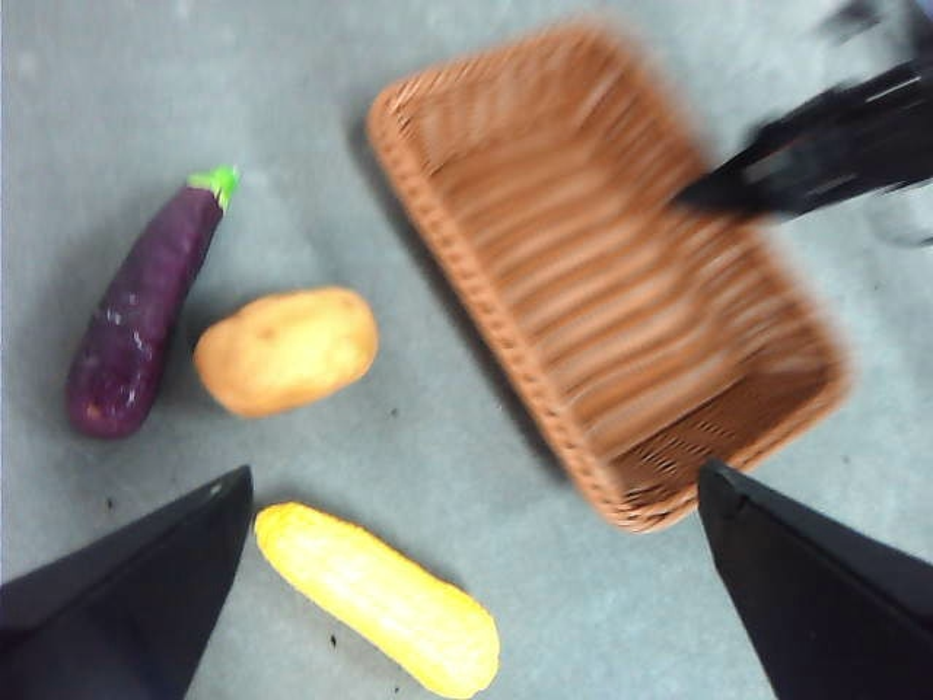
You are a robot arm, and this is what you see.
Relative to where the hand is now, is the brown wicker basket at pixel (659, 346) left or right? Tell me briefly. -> The brown wicker basket at pixel (659, 346) is positioned to the gripper's right.
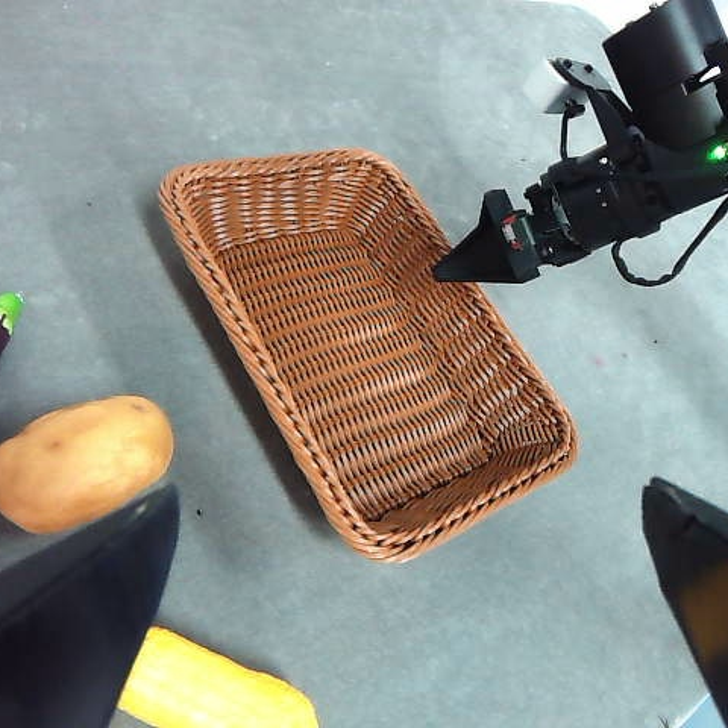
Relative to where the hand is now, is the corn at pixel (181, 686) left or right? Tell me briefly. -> The corn at pixel (181, 686) is positioned to the gripper's left.
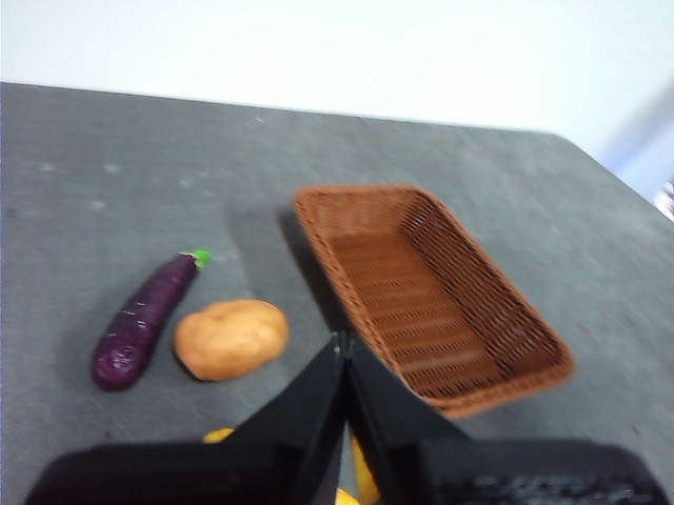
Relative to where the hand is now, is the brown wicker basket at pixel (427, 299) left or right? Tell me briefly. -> The brown wicker basket at pixel (427, 299) is positioned to the gripper's right.
